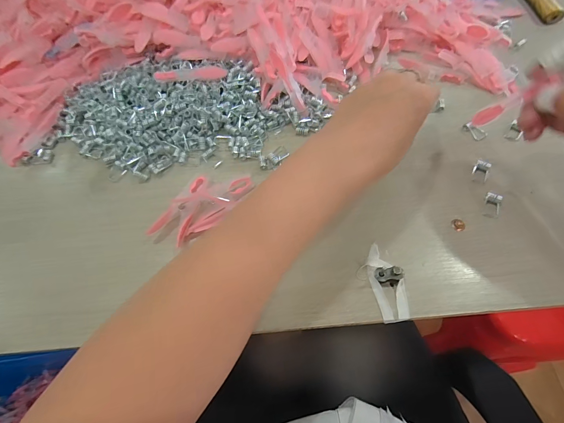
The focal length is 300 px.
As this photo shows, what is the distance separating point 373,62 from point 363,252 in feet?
0.802

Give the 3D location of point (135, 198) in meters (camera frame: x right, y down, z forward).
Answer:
(-0.151, -0.014, 0.306)

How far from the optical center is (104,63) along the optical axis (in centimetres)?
36.7

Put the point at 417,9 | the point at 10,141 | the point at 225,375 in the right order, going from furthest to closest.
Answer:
the point at 417,9
the point at 10,141
the point at 225,375

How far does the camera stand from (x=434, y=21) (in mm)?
365

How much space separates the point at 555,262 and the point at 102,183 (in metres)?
0.436

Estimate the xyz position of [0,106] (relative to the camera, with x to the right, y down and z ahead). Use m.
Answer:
(-0.338, -0.126, 0.359)

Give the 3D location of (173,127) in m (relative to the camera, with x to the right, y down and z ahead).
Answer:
(-0.118, -0.092, 0.325)

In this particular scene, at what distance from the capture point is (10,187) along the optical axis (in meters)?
0.323

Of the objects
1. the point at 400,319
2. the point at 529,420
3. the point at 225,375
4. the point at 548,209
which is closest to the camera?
the point at 225,375

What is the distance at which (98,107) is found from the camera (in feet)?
1.153

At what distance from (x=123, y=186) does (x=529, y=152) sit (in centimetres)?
40.8

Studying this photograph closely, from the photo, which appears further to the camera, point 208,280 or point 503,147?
point 503,147

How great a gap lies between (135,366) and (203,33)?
1.142 ft

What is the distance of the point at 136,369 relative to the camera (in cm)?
15.7

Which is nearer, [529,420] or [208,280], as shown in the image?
[208,280]

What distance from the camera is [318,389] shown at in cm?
39.2

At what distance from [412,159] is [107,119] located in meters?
0.340

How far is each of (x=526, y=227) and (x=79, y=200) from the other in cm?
43.5

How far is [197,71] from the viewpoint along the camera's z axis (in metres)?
0.344

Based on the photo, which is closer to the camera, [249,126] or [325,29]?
[249,126]

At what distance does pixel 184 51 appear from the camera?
35.4 centimetres

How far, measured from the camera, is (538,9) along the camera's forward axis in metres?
0.393
